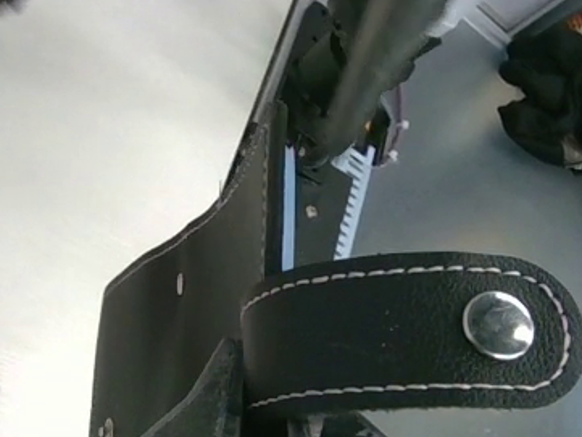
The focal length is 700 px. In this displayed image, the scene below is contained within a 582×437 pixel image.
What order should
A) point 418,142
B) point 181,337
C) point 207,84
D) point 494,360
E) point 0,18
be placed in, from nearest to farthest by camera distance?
point 494,360 < point 181,337 < point 0,18 < point 207,84 < point 418,142

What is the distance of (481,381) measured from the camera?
89 mm

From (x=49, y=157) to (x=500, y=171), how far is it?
1.702 ft

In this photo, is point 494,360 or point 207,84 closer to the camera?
point 494,360

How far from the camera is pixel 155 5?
60.5 cm

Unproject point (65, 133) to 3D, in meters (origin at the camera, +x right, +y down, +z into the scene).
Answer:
(-0.165, -0.062, 0.510)

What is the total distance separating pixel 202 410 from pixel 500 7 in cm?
90.0

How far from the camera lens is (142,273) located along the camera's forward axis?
0.702 ft

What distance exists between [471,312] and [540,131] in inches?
31.09

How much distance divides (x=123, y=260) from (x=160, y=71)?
17.3 cm

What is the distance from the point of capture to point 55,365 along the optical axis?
1.461 ft

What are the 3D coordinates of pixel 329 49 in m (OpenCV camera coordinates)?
(0.033, -0.146, 0.618)

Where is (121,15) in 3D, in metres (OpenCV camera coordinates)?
(-0.140, -0.166, 0.580)

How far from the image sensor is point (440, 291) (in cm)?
9.2

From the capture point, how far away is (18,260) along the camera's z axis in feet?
1.50

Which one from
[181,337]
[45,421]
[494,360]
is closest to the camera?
[494,360]

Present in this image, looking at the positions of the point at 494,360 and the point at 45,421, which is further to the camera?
the point at 45,421

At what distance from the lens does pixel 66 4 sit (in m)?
0.55

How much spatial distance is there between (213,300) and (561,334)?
0.299ft

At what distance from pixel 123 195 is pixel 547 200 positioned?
1.775 feet

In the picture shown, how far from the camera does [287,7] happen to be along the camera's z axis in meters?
0.70

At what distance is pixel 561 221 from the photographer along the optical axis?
846 millimetres

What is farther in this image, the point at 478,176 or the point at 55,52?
the point at 478,176
